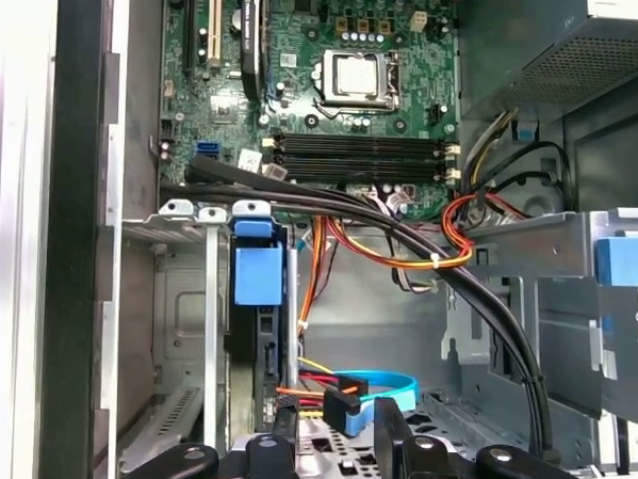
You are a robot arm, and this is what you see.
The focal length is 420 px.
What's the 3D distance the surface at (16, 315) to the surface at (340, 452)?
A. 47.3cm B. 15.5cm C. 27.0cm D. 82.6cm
C. 27.0cm
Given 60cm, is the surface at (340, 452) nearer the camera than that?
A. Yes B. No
A. Yes
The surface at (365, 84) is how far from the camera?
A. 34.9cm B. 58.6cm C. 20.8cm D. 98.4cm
A. 34.9cm
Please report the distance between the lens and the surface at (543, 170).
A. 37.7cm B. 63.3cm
A. 37.7cm
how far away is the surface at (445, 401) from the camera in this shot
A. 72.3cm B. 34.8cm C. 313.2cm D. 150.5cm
B. 34.8cm
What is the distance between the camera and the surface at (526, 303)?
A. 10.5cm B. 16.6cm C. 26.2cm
C. 26.2cm
